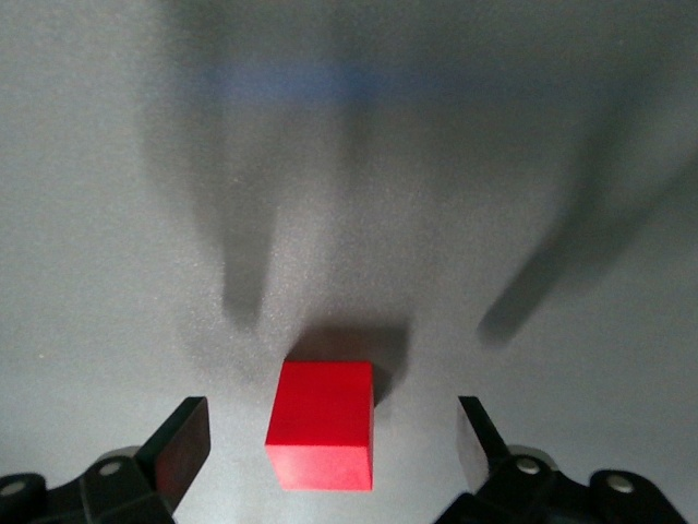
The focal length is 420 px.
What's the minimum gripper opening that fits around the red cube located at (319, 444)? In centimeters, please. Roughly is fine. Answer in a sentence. The span of the red cube located at (319, 444) from edge to edge is 4cm.
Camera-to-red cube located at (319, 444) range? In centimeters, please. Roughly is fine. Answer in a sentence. The red cube located at (319, 444) is at a depth of 14cm.
